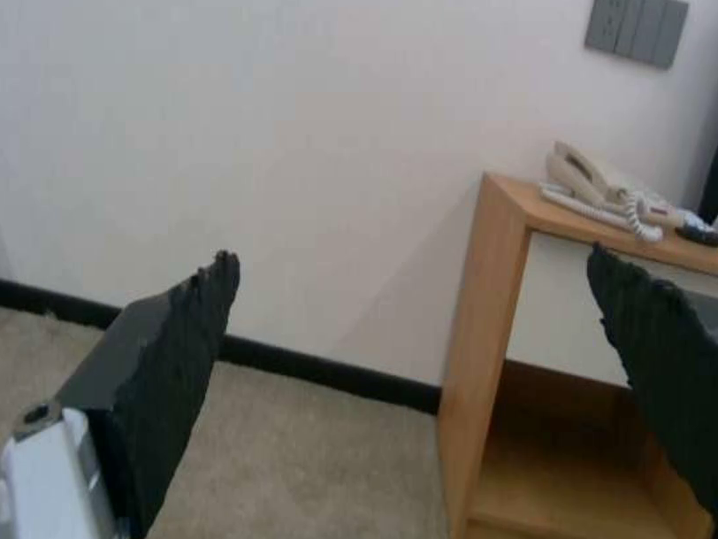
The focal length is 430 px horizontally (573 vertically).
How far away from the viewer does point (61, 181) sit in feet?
3.168

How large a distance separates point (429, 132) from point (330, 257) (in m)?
0.293

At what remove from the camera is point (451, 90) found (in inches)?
33.29

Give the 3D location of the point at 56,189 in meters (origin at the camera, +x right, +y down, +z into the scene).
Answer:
(-0.662, -0.131, 0.971)

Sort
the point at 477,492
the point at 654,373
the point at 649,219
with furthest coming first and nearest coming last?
the point at 477,492
the point at 649,219
the point at 654,373

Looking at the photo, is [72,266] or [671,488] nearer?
[671,488]

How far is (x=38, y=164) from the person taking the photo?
960 mm

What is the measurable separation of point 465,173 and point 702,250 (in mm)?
418

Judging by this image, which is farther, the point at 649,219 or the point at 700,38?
the point at 700,38

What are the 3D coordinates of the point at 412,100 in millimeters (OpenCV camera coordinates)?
(108, -254, 857)

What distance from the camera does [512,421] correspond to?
2.980 feet

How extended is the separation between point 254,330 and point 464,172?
1.787 ft

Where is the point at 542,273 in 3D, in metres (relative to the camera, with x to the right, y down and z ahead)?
(0.254, 0.004, 0.579)

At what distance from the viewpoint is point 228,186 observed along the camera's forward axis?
93.6 centimetres

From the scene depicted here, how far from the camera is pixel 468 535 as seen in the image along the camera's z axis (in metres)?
0.714

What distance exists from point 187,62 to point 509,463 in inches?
34.17

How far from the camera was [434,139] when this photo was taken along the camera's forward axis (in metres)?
0.872

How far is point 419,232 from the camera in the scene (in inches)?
36.34

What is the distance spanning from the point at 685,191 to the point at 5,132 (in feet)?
4.696

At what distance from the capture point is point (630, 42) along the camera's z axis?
786 mm

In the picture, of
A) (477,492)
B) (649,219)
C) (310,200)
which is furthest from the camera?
(310,200)

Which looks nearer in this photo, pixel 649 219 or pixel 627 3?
pixel 649 219

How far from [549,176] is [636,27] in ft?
0.877
